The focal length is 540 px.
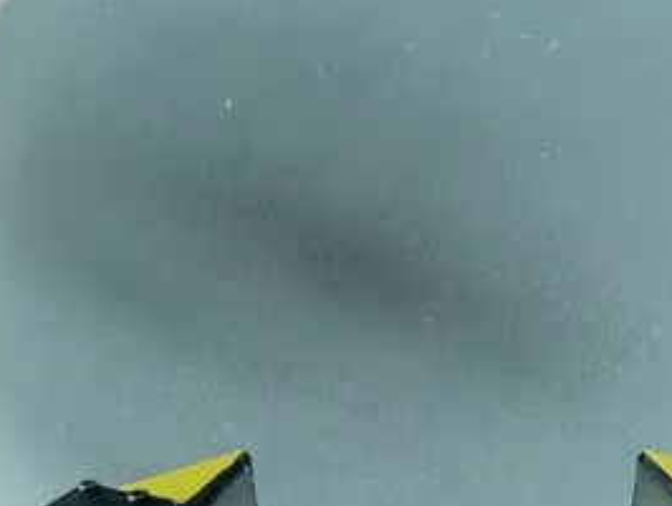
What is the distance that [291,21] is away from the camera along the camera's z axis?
0.184 metres

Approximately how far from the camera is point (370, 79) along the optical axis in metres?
0.179

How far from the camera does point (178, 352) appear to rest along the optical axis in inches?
7.68

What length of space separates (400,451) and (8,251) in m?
0.191

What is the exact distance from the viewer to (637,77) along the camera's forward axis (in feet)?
0.528

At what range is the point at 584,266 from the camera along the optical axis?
0.547 feet

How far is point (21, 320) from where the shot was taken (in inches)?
8.31

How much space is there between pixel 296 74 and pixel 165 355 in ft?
0.376

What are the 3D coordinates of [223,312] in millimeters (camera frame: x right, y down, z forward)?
(-41, 21, 191)

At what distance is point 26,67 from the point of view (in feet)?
0.685

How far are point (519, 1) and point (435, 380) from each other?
139 millimetres

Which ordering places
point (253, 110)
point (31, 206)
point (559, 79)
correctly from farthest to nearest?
1. point (31, 206)
2. point (253, 110)
3. point (559, 79)

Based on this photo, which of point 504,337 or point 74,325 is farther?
point 74,325

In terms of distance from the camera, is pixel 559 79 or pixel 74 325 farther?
pixel 74 325

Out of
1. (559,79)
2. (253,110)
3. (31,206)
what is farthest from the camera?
(31,206)

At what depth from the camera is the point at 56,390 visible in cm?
20.8

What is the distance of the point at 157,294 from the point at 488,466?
13.8 cm

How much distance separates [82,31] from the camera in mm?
202

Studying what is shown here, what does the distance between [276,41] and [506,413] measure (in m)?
0.157

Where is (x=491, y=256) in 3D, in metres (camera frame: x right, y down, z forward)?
(0.052, 0.001, 0.173)

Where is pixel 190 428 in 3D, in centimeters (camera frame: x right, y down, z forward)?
(-5.9, 6.7, 19.5)

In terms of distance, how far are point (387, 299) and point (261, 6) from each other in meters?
0.119

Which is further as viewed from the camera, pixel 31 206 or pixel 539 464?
pixel 31 206
